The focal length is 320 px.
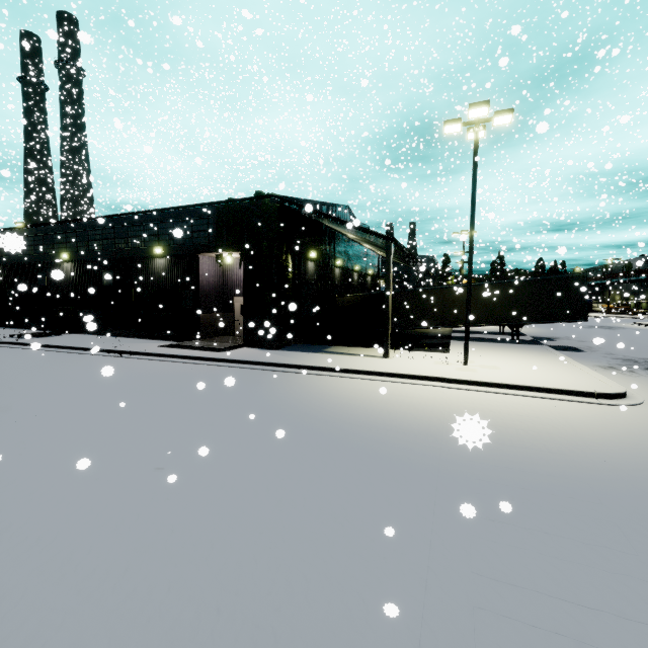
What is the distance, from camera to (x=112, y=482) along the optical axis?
530 cm

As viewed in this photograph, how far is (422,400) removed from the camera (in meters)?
9.72

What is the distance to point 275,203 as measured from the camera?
53.3 feet

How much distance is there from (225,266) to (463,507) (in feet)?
63.7

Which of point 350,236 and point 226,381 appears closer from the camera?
point 226,381

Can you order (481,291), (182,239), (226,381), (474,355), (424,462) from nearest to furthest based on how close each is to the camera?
(226,381) < (424,462) < (474,355) < (182,239) < (481,291)

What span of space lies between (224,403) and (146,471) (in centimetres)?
364

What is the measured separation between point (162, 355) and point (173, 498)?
12072mm

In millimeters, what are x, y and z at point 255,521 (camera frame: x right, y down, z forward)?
(-928, 2687, 4398)

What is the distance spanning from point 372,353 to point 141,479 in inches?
473

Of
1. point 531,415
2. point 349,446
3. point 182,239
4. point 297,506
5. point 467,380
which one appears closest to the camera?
point 297,506

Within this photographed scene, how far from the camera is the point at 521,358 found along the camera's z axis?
1517 centimetres

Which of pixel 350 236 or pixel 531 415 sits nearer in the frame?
pixel 531 415

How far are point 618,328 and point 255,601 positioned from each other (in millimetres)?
44494

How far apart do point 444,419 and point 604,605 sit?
196 inches

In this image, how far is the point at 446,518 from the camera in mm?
4500

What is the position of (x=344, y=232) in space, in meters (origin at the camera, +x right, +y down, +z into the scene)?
(1.32, -5.84, 20.66)

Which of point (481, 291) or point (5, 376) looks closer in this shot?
point (5, 376)

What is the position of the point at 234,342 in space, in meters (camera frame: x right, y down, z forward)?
(-4.95, 1.03, 17.89)

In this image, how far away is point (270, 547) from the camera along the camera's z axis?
3979 mm

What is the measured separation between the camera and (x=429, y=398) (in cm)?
990

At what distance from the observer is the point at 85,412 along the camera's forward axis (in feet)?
27.7

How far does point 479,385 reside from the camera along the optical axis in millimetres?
11047
